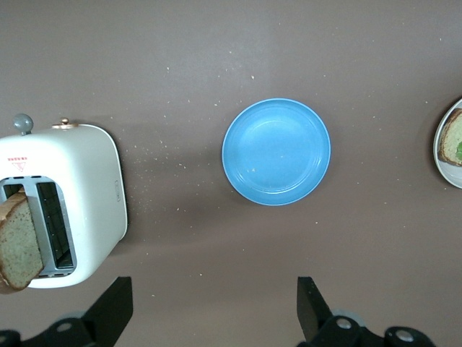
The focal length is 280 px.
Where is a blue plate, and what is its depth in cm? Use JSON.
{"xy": [276, 144], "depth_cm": 52.1}
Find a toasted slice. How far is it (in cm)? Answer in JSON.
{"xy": [22, 265], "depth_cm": 35.0}
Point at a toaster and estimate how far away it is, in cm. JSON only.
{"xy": [65, 165], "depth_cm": 36.0}
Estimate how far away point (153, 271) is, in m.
0.59
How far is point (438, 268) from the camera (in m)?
0.62
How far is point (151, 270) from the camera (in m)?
0.58
